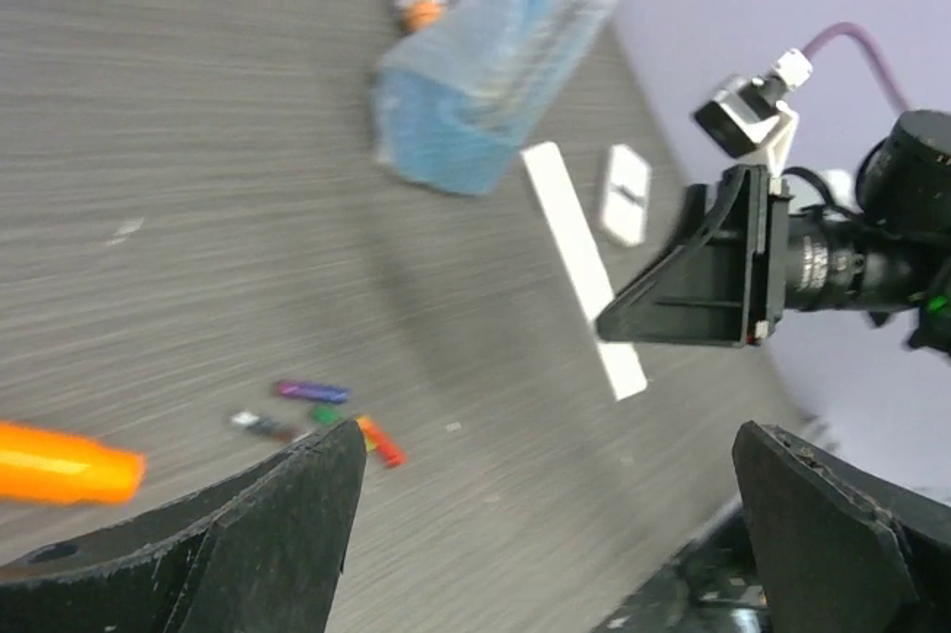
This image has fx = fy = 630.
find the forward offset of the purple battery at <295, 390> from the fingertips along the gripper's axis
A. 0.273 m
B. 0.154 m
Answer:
B
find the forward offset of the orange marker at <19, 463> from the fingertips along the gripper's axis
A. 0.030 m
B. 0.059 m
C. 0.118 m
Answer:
B
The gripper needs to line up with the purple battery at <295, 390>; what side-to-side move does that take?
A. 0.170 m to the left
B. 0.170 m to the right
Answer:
A
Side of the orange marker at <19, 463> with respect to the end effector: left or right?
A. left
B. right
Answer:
A
